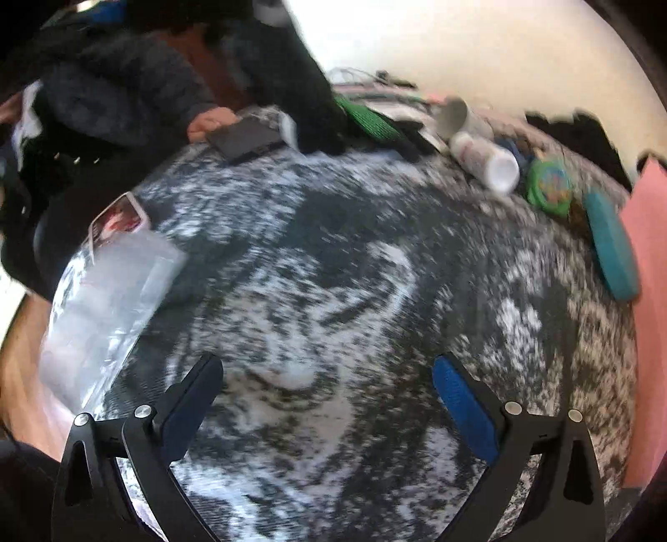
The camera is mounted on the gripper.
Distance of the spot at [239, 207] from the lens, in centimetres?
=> 18.7
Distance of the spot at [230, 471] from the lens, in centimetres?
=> 8.3
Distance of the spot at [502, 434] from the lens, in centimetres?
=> 5.3
